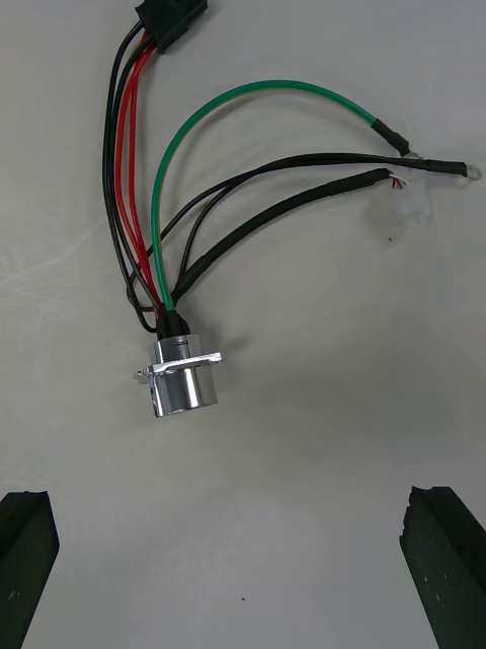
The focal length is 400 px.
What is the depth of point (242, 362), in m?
0.180
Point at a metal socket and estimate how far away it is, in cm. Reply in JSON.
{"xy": [180, 381], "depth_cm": 15.4}
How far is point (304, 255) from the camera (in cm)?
17.0
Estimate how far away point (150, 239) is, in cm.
17.1
